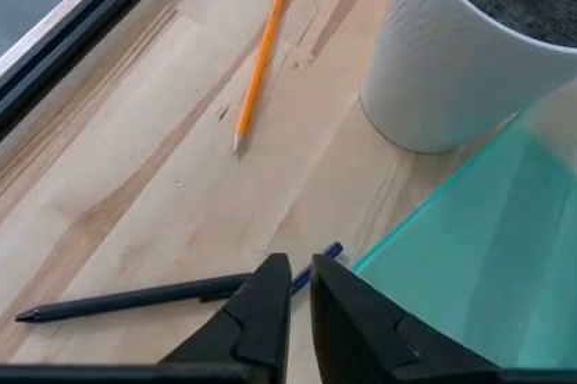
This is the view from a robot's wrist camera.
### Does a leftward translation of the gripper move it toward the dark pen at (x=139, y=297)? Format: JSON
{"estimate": true}

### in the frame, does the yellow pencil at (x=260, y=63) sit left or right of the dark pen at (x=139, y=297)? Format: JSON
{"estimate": "right"}

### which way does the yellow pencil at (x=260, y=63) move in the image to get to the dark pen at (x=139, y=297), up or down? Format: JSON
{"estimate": "down"}

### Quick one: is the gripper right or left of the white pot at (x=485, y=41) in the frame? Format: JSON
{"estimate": "left"}

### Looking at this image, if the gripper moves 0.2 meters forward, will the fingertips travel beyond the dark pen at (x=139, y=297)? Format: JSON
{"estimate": true}

